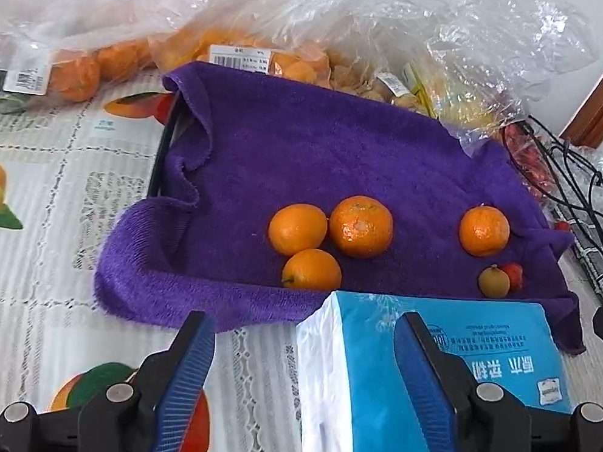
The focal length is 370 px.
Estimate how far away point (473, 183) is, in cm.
36.5
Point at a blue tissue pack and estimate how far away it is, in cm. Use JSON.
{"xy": [359, 425], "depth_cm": 13.1}
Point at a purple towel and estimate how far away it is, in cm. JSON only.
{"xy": [265, 146], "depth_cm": 29.6}
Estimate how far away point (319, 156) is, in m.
0.31
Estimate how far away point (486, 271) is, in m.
0.27
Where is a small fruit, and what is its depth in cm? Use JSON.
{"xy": [312, 269], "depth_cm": 20.1}
